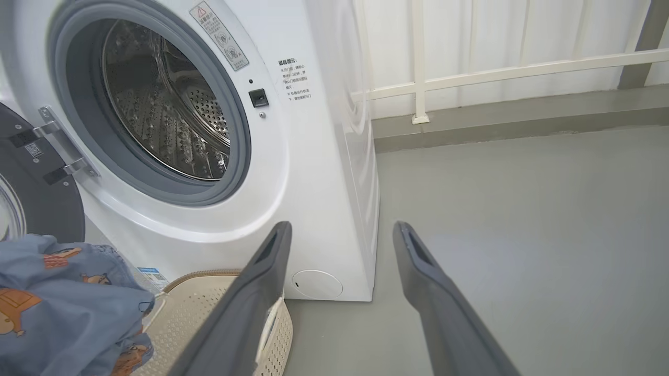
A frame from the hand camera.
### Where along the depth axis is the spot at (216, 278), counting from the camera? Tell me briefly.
That's 533 mm.

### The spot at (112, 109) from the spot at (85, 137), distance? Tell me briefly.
Just about 65 mm.

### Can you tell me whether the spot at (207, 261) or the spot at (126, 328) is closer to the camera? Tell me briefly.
Closer: the spot at (126, 328)

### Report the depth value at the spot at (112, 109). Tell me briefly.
Depth: 439 mm.

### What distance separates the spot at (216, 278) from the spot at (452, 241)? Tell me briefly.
Around 542 mm.

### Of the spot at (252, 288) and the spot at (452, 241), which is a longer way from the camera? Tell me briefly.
It's the spot at (452, 241).

